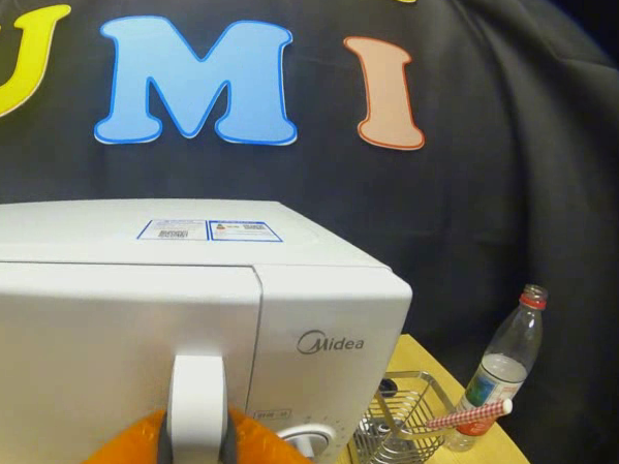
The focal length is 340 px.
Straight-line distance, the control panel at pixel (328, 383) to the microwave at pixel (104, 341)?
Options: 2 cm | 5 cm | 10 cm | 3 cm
10 cm
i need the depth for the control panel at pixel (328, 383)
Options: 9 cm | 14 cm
14 cm
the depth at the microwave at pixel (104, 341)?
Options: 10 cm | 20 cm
10 cm
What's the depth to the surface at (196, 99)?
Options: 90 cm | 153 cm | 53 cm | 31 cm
53 cm
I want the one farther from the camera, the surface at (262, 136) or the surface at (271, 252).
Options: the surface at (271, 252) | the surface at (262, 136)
the surface at (262, 136)
